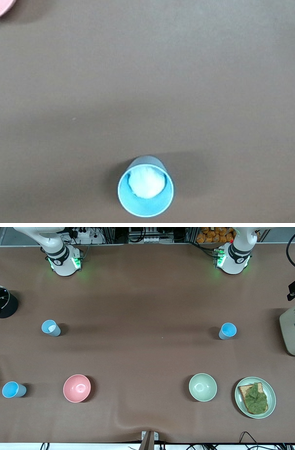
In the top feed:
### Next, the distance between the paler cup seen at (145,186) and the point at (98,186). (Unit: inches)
Around 3.2 in, point to point.

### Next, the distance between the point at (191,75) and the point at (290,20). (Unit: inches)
Around 6.4 in, point to point.

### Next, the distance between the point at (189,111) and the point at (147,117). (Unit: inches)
Around 2.5 in, point to point.

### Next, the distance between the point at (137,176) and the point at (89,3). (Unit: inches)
Around 10.3 in, point to point.

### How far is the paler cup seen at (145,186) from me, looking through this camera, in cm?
Roughly 56.4 cm.

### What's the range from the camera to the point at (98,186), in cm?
Around 59.6 cm.

